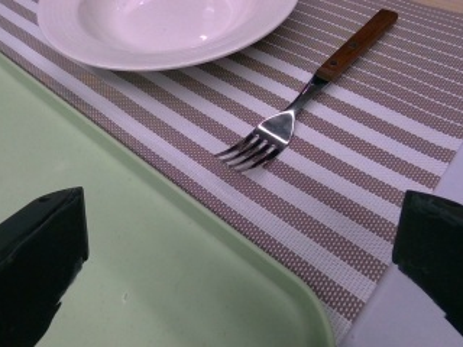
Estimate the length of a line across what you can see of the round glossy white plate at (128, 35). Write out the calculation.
Physical size ~ 15.7 cm
Edge pixels: (45, 35), (265, 35)
Size in the image = 265 - 45 = 220 px
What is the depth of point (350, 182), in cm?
18.3
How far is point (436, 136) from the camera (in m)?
0.20
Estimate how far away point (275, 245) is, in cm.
16.7
